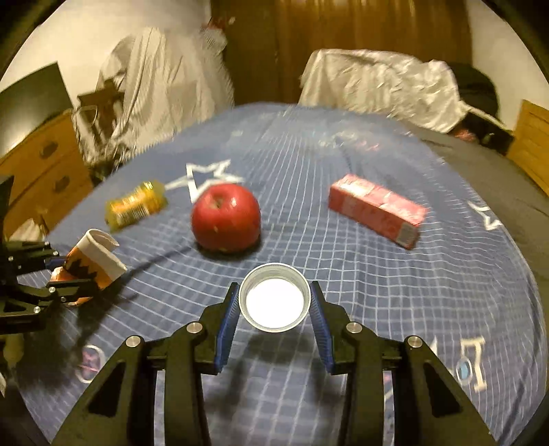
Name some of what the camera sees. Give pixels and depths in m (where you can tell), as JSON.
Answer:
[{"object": "pink carton", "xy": [377, 209], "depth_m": 0.203}, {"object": "yellow bottle", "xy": [136, 203], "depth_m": 0.234}, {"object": "round metal lid", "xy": [274, 298], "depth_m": 0.102}, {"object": "wooden dresser", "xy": [45, 168]}, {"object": "red apple", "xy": [225, 218], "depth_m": 0.167}, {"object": "bedspread", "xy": [412, 308], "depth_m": 0.136}]

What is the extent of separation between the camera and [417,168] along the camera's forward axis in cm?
37.4

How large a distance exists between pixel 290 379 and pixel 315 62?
1.470 m

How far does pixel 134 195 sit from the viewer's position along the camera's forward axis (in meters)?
0.237

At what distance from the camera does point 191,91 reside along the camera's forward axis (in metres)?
1.292

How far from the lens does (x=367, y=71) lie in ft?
3.229

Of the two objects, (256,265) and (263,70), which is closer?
(256,265)

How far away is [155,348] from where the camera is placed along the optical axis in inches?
2.34

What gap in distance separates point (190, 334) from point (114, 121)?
1618 mm

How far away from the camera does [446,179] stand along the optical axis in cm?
34.6

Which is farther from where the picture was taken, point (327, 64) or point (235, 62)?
point (235, 62)

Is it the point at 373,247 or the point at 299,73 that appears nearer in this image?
the point at 373,247

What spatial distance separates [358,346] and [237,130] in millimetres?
631

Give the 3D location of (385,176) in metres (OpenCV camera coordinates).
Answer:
(0.192, -0.083, 0.329)

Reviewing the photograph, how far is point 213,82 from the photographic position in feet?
5.273

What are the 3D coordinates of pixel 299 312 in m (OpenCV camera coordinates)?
(0.012, 0.043, 0.097)

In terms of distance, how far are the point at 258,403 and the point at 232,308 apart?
0.067 m

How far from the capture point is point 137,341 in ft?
0.181
